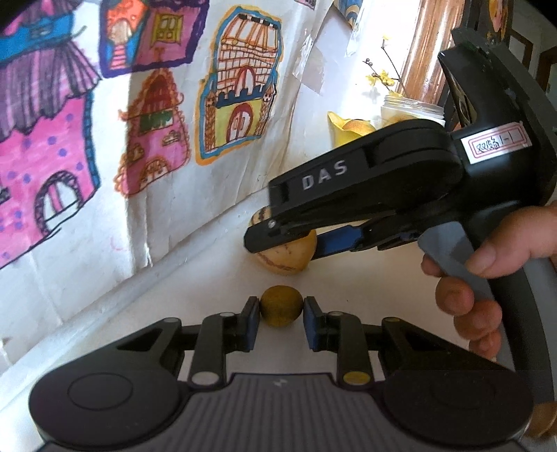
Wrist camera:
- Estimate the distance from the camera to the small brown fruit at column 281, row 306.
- 0.139 m
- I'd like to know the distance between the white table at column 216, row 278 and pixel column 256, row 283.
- 0.029 m
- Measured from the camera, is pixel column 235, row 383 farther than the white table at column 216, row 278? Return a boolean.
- False
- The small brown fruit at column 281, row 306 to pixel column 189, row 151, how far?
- 0.099 m
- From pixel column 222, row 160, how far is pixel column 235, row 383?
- 0.140 m
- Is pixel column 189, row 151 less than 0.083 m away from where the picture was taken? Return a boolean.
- False
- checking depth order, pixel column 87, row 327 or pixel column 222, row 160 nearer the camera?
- Pixel column 87, row 327
